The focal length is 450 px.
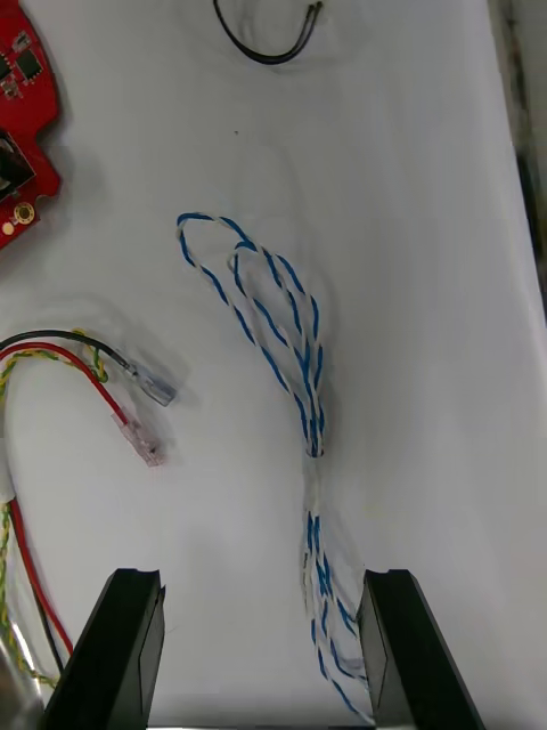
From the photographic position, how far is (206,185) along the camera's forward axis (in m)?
0.122

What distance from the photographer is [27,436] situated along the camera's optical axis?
15.8 centimetres

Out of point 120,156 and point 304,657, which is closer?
point 120,156

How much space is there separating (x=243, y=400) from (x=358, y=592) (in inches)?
2.86

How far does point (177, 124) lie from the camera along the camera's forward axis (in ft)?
0.393

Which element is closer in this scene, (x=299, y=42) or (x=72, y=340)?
(x=299, y=42)

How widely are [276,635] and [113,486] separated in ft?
0.253

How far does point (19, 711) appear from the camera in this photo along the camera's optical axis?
18.6 centimetres

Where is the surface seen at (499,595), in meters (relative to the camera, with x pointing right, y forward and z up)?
(0.071, 0.133, -0.069)

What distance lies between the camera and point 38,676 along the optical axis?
18.8 cm

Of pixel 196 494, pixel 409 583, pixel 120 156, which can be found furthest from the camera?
pixel 196 494

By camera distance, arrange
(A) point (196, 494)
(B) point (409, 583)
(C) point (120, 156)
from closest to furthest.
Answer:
(B) point (409, 583), (C) point (120, 156), (A) point (196, 494)

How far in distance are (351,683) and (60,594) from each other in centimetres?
11.3

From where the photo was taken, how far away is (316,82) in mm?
110

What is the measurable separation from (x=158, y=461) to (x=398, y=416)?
7.7cm

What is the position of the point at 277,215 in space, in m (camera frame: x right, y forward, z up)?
(0.004, 0.120, 0.040)

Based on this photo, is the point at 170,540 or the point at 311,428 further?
the point at 170,540

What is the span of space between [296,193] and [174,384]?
0.066 m

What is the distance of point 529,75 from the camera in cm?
10.1

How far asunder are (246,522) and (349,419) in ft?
0.163

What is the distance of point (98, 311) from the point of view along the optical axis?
0.139 m

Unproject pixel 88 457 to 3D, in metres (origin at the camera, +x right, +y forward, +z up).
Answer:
(-0.060, 0.154, -0.032)

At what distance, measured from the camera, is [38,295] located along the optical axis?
14.3 centimetres
